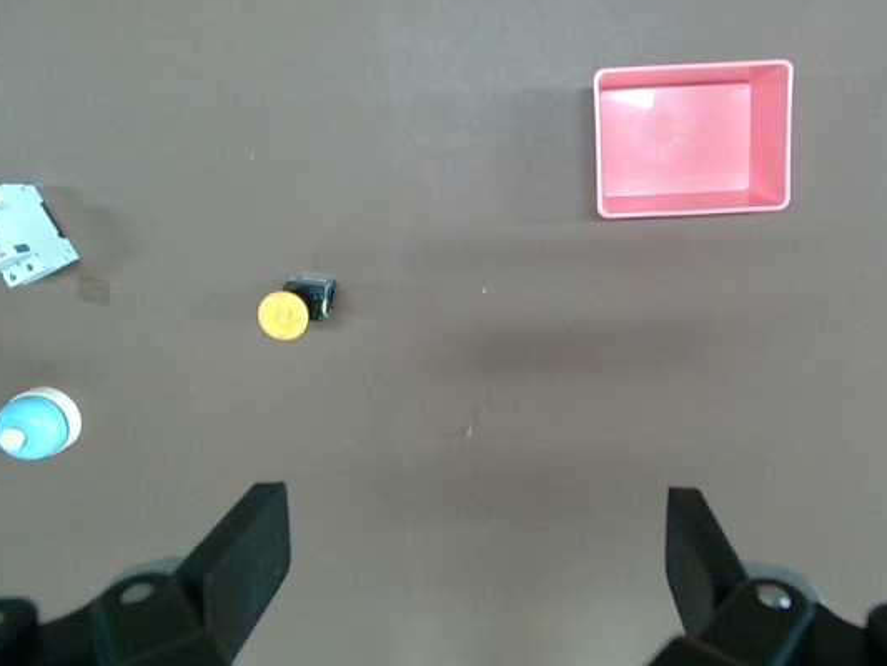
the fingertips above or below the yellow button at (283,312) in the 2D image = below
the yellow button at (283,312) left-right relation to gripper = left
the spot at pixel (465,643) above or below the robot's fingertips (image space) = below
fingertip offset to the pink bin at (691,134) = right by 0.15 m, then up by 0.13 m, then forward by 0.39 m
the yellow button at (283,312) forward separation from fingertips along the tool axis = 0.34 m
